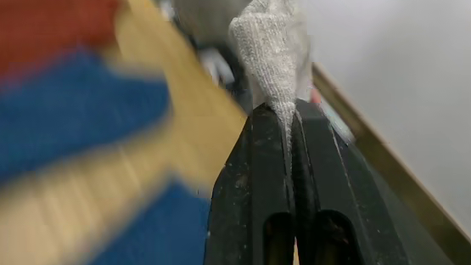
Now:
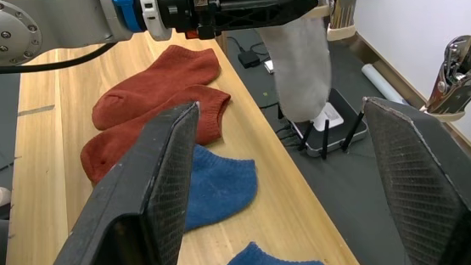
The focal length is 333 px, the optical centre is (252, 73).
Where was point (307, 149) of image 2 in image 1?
hidden
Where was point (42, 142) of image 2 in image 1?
out of view
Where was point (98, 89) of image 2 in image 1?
out of view
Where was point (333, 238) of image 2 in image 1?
hidden
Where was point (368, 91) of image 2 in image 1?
hidden
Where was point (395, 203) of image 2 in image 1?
on the gripper
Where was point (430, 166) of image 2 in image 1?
on the gripper
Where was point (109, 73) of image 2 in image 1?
out of view
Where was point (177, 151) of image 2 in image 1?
on the gripper
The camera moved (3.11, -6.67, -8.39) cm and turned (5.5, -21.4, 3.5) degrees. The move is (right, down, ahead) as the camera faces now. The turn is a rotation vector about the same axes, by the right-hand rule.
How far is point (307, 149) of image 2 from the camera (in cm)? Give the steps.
Match in image 1: hidden, so can't triangulate
Depth by eye ≈ 107.8 cm
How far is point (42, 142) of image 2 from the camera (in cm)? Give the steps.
Match in image 1: out of view, so can't triangulate
Depth by eye ≈ 40.2 cm
